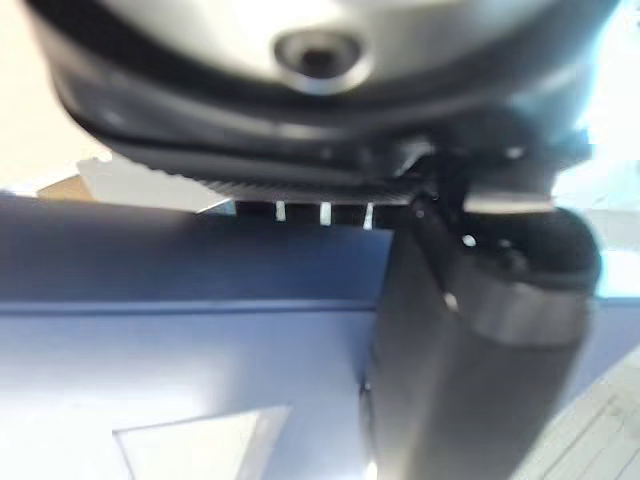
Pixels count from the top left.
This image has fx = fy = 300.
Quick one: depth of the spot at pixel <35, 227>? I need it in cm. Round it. It's about 7 centimeters away.
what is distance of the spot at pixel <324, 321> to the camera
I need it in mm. The depth is 71 millimeters.
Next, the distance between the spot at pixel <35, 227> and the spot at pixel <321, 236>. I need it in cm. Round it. Somewhere around 7 centimeters.
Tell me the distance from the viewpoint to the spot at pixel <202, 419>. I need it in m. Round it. The depth is 0.08 meters.
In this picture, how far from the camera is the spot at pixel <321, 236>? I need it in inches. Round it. 4 inches from the camera.
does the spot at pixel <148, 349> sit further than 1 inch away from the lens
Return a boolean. True
